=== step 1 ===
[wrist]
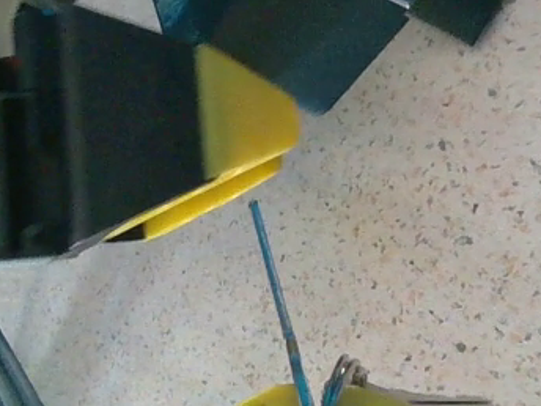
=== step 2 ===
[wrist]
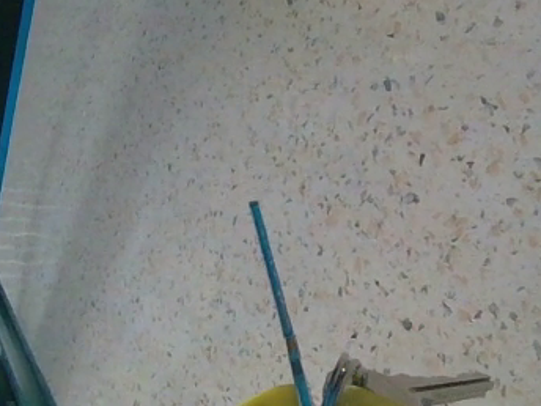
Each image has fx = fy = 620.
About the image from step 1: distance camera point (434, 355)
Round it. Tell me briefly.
I'd say 21 centimetres.
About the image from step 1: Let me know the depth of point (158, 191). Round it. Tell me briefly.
15 centimetres.
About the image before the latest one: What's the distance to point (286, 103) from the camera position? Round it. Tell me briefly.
About 18 centimetres.
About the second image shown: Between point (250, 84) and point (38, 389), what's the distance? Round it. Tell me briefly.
32 centimetres or so.
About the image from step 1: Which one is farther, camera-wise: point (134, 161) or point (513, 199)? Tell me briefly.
Probably point (513, 199).
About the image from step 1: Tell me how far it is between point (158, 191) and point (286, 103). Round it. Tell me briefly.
5 centimetres
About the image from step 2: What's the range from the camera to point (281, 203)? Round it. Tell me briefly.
About 23 centimetres.
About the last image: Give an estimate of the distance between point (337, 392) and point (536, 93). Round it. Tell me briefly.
Estimated: 10 centimetres.
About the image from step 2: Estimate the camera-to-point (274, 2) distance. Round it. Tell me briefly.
25 centimetres or so.
